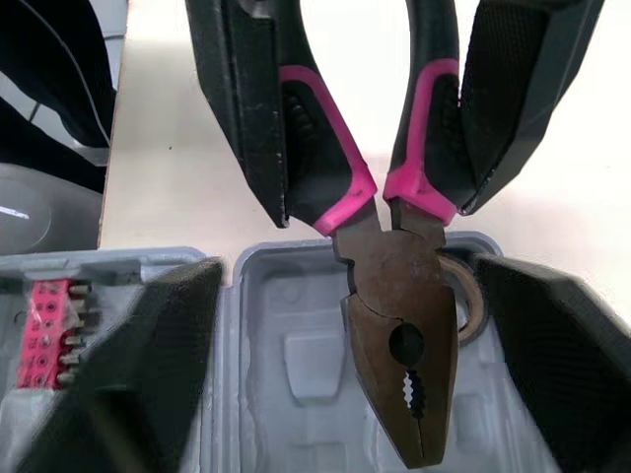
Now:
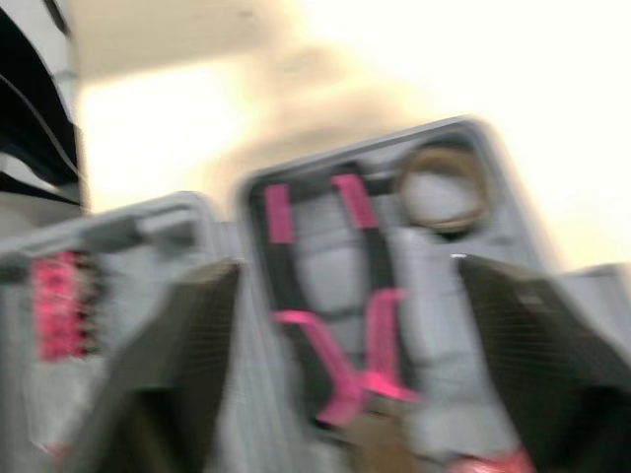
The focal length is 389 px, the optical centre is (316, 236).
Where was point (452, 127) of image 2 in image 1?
[463, 238]
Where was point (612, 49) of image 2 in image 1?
out of view
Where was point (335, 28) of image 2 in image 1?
[373, 101]
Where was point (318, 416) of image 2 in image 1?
out of view
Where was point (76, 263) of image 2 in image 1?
[71, 293]
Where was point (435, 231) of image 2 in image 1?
hidden
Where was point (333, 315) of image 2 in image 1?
[307, 401]
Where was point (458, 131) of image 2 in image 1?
[469, 243]
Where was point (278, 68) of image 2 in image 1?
hidden
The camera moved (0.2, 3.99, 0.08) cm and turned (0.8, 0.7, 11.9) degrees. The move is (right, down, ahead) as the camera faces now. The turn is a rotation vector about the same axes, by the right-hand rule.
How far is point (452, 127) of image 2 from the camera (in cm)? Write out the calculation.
Same point in image 1: (463, 238)
Lens distortion: small
Without the rotation = (463, 238) rotated by (-0.8, -0.7, -11.9) degrees = (455, 214)
Shift in y = 214 - 127 = 87 px
Pixels from centre = 214 - 236 = -22 px
Depth = (focal length · move down - pixels from centre · move ahead) / shift = (389 · 3.99 - (-22) · 0.08) / 87 = (1552.11 - (-1.76)) / 87 = 1553.87 / 87 = 17.9 cm
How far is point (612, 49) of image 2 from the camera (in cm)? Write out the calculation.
Same point in image 1: out of view, so can't triangulate
Depth by eye ≈ 20.0 cm
